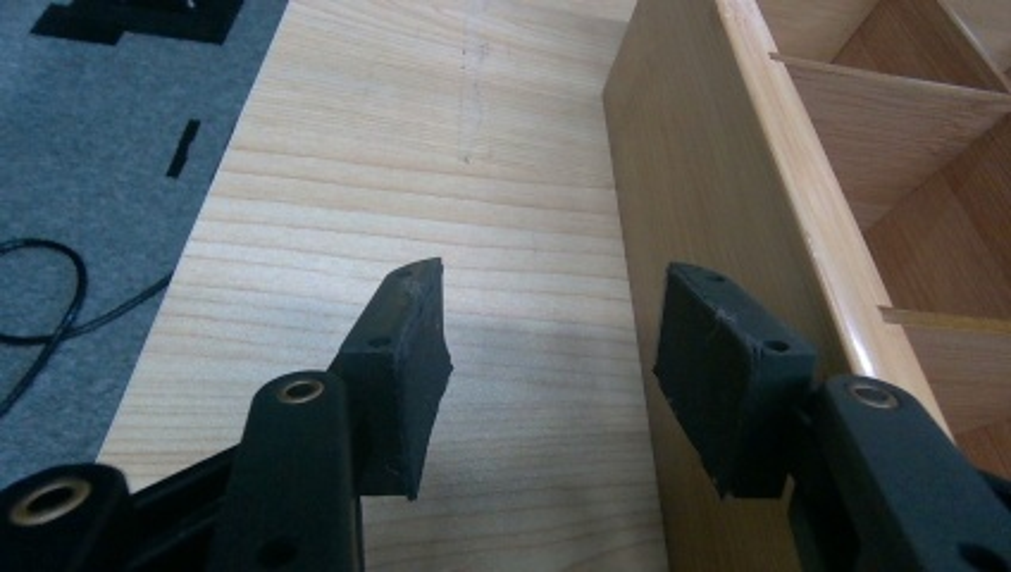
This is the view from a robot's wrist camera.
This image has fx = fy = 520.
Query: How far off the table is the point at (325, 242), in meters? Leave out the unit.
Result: 0.000
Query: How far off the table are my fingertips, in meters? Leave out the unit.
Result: 0.040
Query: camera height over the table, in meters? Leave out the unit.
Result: 0.138
